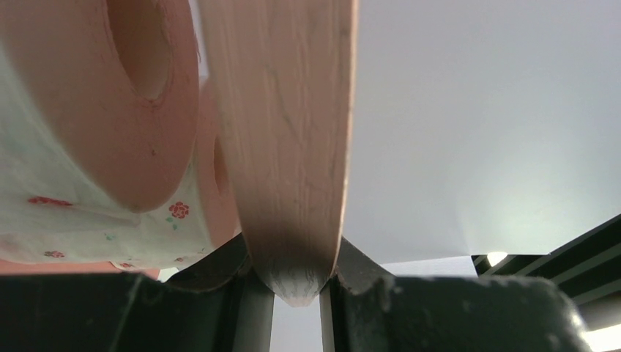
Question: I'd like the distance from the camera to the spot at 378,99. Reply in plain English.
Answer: The depth of the spot at 378,99 is 492 millimeters.

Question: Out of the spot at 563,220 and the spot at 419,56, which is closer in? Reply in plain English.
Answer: Between the spot at 563,220 and the spot at 419,56, the one that comes first in depth is the spot at 419,56.

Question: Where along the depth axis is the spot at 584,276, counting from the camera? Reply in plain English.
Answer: The depth of the spot at 584,276 is 2082 millimeters.

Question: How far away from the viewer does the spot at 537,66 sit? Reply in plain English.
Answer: Measured from the camera, the spot at 537,66 is 463 millimeters away.

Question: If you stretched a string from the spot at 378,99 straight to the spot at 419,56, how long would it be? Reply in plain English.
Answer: The estimated distance from the spot at 419,56 to the spot at 378,99 is 85 millimeters.

